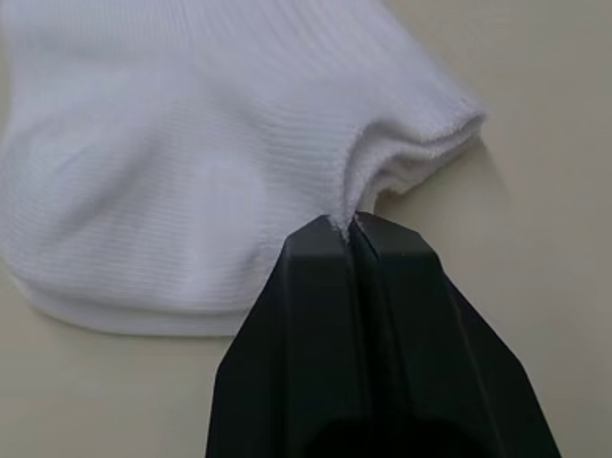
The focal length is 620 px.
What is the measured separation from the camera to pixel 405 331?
0.066 metres

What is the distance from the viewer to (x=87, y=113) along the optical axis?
117mm

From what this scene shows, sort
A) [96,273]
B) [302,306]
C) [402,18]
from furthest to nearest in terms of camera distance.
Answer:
[402,18] > [96,273] > [302,306]

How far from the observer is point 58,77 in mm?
125

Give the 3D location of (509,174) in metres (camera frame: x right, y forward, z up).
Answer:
(0.042, 0.127, 0.011)

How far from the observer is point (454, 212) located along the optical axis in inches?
4.83

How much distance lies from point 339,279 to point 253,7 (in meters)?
0.079

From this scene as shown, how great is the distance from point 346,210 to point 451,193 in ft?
0.107

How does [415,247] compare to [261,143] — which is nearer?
[415,247]

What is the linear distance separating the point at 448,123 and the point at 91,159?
0.065 meters

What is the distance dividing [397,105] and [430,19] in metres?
0.042

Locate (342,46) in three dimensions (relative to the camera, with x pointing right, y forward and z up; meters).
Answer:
(0.007, 0.123, 0.037)

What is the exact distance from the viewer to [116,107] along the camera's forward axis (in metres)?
0.116

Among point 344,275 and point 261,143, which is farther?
point 261,143

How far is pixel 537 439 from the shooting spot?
0.061 meters

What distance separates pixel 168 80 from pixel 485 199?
6.8 cm

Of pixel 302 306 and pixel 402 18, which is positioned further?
pixel 402 18

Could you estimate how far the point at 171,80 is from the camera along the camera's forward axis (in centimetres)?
11.9

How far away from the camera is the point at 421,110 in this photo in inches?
4.47

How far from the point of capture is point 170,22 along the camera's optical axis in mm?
128

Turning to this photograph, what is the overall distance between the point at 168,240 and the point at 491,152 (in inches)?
2.71

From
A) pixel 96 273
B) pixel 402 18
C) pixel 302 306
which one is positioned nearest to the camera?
pixel 302 306

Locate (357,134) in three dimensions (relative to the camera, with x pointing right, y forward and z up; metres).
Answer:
(0.009, 0.104, 0.016)
